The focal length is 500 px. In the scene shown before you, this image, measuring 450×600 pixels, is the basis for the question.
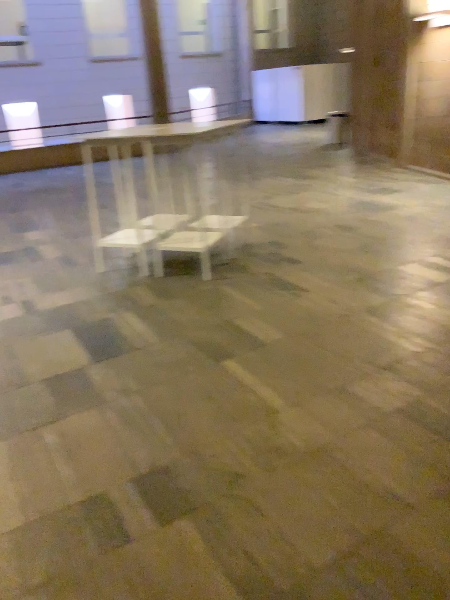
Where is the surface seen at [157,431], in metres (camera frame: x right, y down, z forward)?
(-0.32, 0.65, 2.36)

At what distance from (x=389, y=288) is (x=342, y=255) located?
31.2 inches

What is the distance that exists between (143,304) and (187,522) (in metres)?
2.15

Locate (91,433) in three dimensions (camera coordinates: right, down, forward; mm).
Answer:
(-630, 666, 2371)

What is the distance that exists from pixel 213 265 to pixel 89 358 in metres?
1.76

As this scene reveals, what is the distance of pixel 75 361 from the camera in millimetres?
3037

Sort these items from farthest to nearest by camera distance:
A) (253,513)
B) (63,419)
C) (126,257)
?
(126,257) > (63,419) > (253,513)

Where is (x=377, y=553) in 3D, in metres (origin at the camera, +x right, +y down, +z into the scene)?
(0.51, 0.87, 1.66)

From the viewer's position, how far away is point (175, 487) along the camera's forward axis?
201cm

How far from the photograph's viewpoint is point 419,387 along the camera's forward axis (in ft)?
8.36

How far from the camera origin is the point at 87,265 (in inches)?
190

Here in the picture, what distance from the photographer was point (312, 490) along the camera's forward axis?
195 cm

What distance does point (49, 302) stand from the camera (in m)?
3.95

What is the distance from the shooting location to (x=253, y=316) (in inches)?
137

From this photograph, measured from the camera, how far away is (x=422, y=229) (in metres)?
4.93

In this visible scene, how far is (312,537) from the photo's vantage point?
174 cm

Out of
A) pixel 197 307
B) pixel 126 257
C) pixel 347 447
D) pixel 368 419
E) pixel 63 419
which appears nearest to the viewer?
pixel 347 447

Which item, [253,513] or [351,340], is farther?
[351,340]

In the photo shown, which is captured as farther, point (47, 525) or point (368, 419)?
point (368, 419)

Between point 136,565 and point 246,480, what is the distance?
1.76 feet

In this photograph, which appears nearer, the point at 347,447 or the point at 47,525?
the point at 47,525

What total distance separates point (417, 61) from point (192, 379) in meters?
1.97

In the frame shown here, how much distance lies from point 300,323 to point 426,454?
135 cm
